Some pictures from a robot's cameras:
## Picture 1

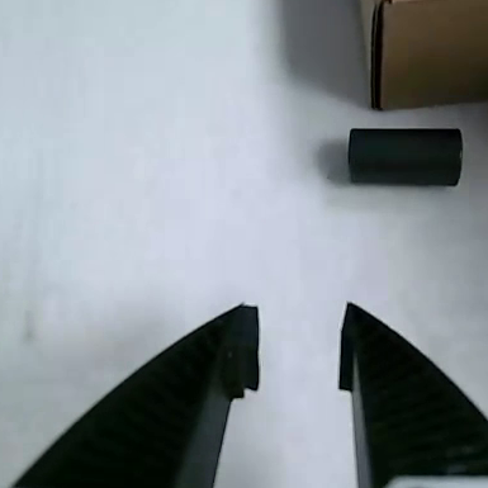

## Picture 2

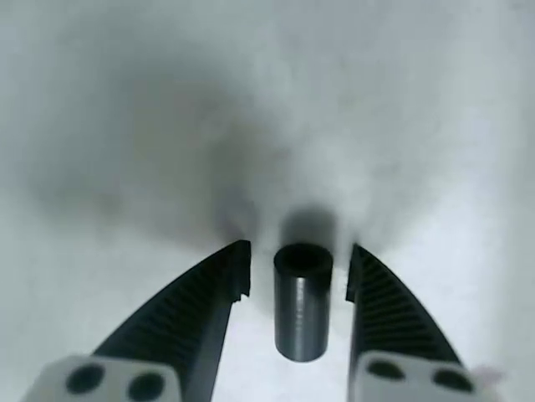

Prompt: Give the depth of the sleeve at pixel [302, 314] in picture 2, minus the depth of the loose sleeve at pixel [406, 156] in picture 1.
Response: -4.9 centimetres.

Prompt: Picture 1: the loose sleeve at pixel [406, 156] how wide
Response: 1.8 centimetres.

